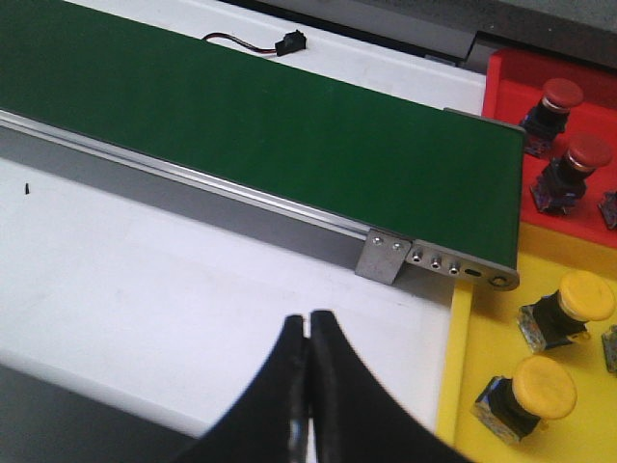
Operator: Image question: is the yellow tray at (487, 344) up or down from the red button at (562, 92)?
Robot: down
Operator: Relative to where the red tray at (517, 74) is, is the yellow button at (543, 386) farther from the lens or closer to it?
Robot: closer
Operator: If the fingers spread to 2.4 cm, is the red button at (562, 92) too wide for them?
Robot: yes
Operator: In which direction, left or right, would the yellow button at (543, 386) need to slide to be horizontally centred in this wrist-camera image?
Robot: left
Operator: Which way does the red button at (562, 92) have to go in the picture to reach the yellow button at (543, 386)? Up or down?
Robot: down
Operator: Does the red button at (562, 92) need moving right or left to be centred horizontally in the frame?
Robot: left
